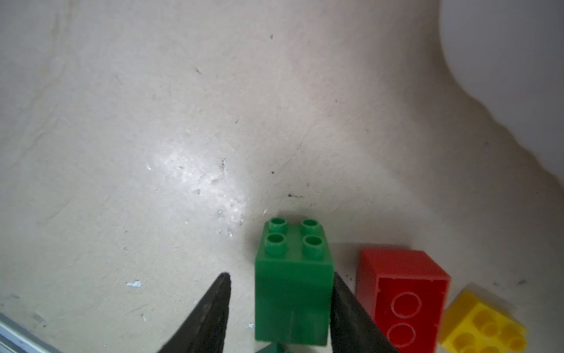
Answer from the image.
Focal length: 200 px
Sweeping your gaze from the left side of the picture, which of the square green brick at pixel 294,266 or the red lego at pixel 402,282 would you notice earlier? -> The square green brick.
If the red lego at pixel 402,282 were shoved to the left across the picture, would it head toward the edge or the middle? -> The middle.
